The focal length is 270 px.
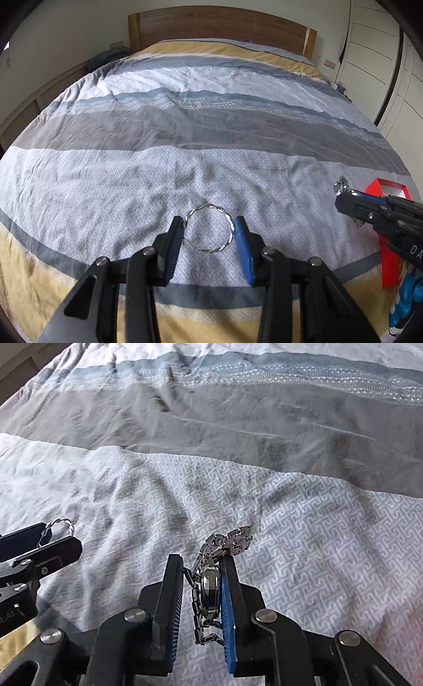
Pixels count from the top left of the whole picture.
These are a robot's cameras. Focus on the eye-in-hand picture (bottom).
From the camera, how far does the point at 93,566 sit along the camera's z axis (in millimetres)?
208

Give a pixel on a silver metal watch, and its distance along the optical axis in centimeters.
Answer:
(212, 581), 11.4 centimeters

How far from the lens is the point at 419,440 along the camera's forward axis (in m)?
0.198

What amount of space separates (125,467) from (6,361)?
137.3 centimetres

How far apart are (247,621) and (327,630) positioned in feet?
0.296

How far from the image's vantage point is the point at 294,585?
0.535 feet

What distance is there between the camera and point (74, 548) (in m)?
0.172

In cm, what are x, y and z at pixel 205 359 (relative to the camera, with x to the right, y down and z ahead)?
(-0.8, -25.5, 39.9)

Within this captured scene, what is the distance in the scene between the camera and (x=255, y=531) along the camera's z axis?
19.3cm

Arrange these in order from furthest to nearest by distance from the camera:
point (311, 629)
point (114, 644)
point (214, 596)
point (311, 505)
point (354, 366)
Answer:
point (354, 366), point (311, 505), point (311, 629), point (214, 596), point (114, 644)

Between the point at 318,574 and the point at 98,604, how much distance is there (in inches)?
6.19

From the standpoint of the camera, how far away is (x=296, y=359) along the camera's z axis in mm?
335

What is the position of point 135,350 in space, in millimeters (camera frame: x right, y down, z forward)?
(-175, -381, 536)

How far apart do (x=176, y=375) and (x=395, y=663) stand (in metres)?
0.437

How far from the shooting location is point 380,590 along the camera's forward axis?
0.144 metres

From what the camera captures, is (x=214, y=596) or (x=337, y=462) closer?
(x=214, y=596)

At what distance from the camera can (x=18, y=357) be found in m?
0.985

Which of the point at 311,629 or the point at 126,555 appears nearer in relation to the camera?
the point at 311,629
